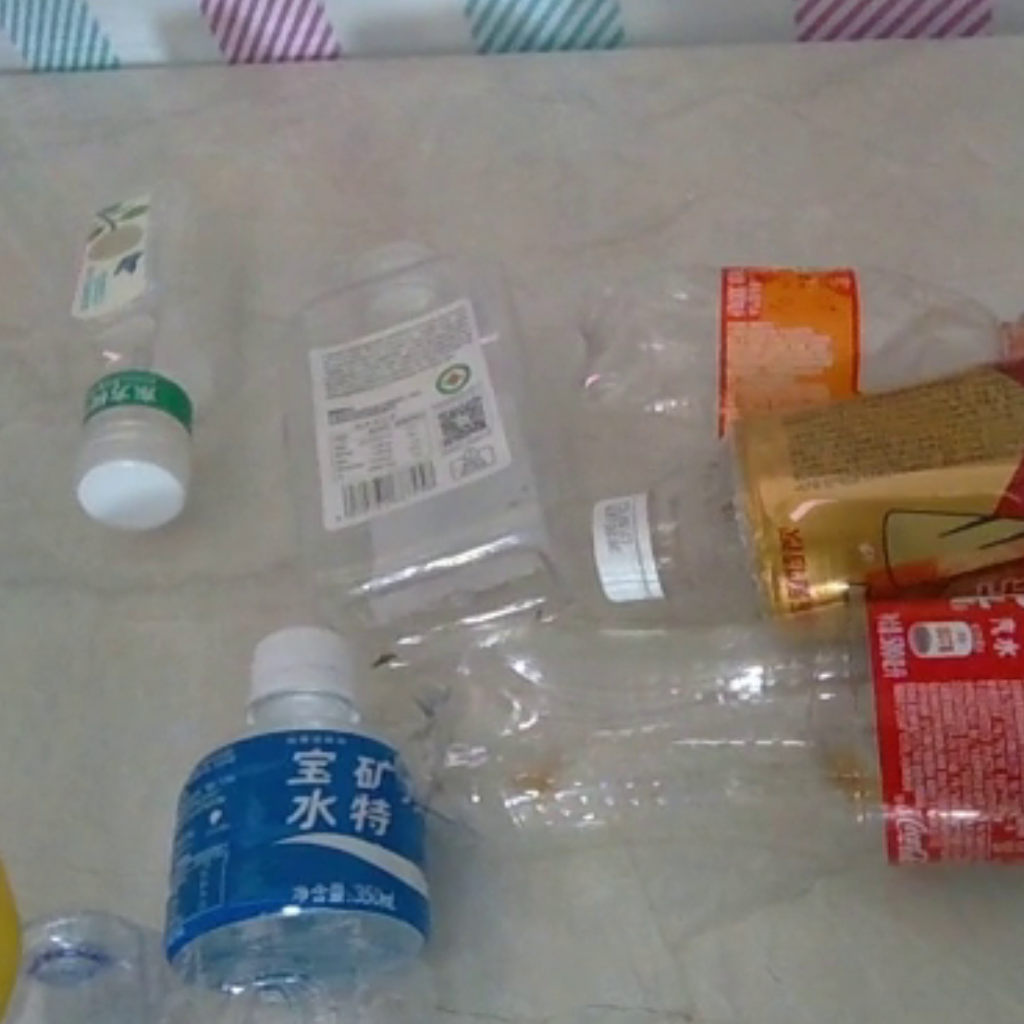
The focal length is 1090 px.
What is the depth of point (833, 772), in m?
0.291
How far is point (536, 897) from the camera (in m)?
0.294
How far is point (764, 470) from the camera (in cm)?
28.4
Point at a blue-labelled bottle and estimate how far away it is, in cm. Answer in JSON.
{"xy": [301, 1017], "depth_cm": 28.8}
